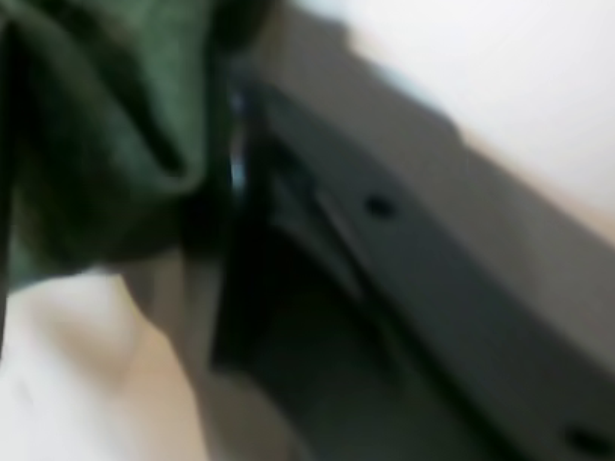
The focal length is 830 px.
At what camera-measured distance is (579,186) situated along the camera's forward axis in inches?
3.91

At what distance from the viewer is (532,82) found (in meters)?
0.098

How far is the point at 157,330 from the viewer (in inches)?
5.11

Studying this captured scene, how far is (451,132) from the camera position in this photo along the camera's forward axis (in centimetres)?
10.2

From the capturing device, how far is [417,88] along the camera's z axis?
0.336ft

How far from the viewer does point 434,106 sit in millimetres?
102

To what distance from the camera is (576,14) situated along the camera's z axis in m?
0.095

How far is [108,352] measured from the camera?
0.444 ft

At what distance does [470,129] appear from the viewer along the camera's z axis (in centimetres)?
10.2
